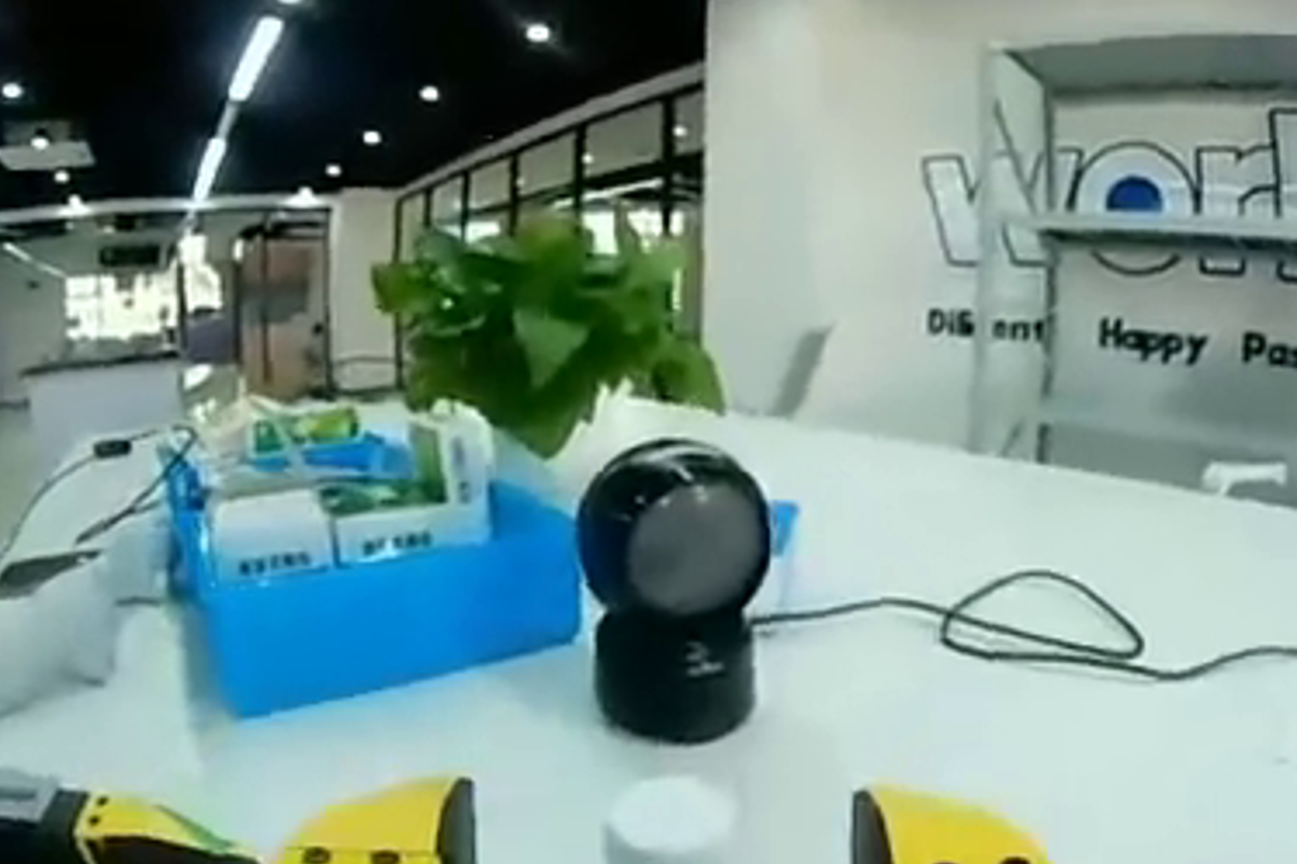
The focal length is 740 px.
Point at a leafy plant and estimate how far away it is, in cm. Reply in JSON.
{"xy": [525, 320], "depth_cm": 63.8}
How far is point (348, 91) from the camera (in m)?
4.663
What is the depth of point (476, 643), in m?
0.394
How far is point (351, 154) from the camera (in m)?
5.780
